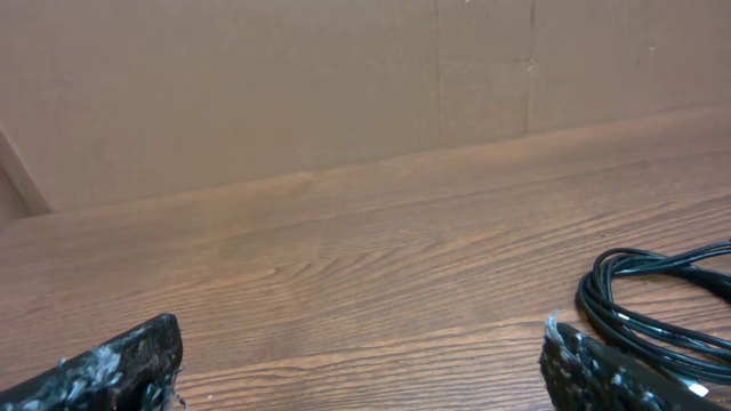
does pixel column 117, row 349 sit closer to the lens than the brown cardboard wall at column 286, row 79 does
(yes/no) Yes
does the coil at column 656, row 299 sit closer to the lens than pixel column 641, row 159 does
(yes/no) Yes
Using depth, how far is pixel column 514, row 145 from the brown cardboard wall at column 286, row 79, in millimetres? Approximately 371 millimetres.
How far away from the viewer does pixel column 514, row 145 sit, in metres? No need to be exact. 0.59 metres or so.
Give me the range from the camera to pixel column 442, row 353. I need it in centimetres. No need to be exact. It's about 28 centimetres away.
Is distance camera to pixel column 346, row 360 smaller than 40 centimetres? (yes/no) Yes
